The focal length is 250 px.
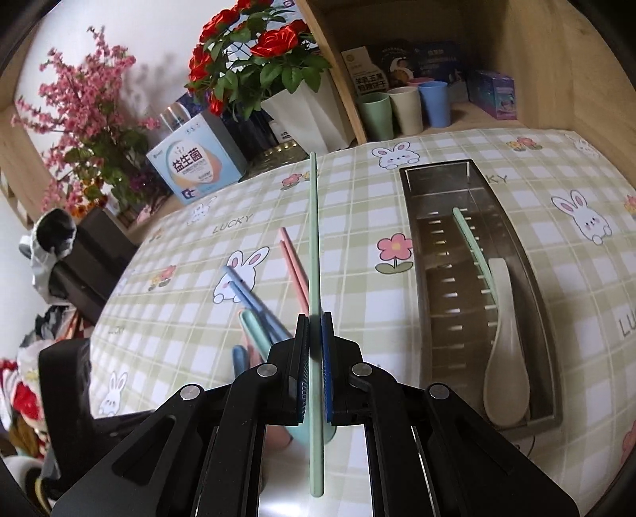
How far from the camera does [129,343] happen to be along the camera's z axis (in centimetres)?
33.3

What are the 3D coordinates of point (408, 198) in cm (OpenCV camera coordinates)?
(9.7, -6.7, 23.1)

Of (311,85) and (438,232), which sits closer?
(438,232)

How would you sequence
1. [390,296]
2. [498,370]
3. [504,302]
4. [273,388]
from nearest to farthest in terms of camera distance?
[273,388] → [498,370] → [504,302] → [390,296]

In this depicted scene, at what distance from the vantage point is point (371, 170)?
370mm

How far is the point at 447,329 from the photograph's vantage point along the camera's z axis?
0.173m

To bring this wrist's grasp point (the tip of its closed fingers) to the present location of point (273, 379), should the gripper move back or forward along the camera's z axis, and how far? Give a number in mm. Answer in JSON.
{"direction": "back", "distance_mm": 52}

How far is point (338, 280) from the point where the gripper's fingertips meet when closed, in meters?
0.126

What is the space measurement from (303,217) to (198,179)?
507 mm

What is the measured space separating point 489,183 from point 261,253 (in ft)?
1.080

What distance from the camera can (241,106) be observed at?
1.435ft

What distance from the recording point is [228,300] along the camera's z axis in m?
0.299

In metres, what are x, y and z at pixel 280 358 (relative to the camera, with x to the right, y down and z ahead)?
(-0.013, 0.036, 0.090)

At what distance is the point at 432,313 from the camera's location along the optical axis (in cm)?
18.7

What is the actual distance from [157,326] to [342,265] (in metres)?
0.305

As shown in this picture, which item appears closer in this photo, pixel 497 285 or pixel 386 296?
pixel 497 285

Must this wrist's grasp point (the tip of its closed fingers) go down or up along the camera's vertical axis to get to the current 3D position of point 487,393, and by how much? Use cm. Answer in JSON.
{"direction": "down", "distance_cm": 4.9}

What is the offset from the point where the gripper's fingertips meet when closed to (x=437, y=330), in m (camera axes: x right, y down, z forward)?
(0.099, 0.017, 0.047)

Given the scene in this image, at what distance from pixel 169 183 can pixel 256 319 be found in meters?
0.701

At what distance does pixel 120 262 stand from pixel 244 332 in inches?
31.93

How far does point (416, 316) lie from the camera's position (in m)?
0.192

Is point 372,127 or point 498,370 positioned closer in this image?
point 498,370

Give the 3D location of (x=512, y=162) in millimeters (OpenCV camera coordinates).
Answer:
(304, -155, 259)

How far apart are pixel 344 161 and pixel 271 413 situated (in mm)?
435

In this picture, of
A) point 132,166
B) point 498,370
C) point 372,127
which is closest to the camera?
point 498,370

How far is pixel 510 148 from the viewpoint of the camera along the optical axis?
282 mm

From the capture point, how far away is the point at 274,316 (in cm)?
25.2
